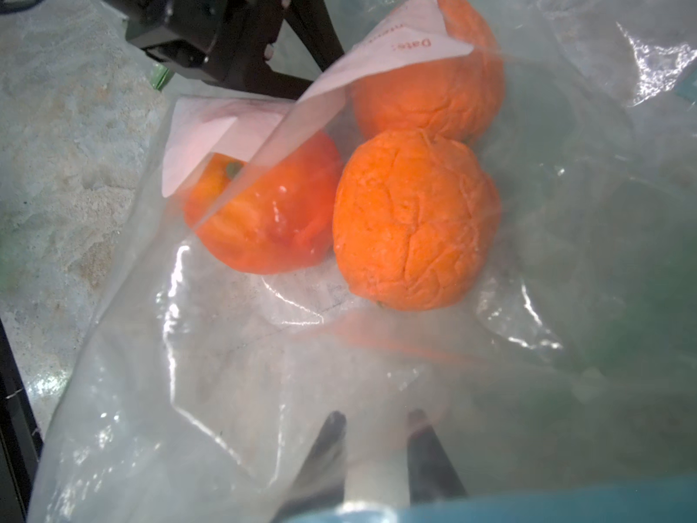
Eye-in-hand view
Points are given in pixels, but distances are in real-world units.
* **the spot at column 434, row 108 → the spot at column 251, row 122 length:** 75 millimetres
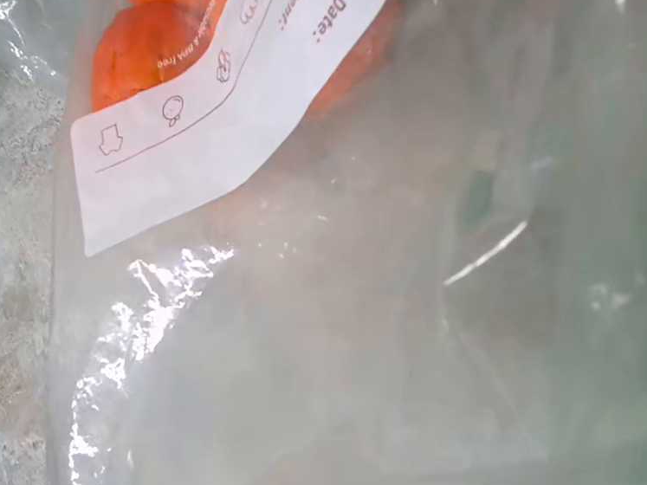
* **the spot at column 87, row 149 → the spot at column 193, row 74 length:** 52 millimetres
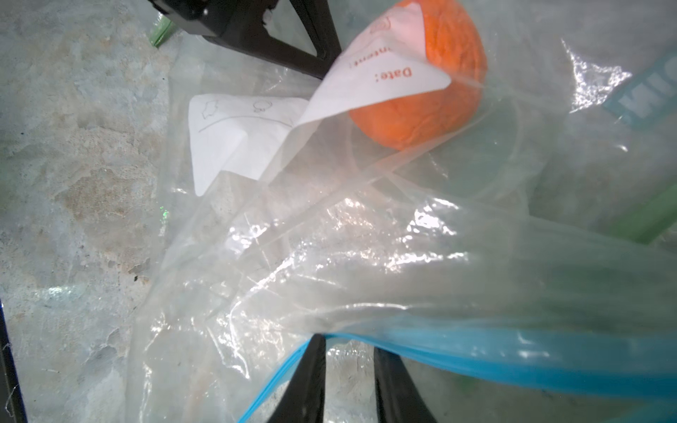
* **the spot at column 137, row 29 → the spot at column 377, row 364 length:** 307 millimetres
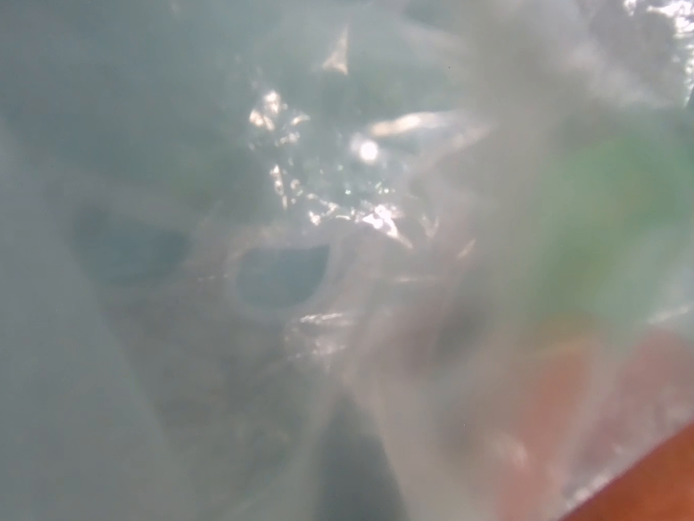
* **the spot at column 260, row 143 → the spot at column 343, row 196 length:** 19 millimetres
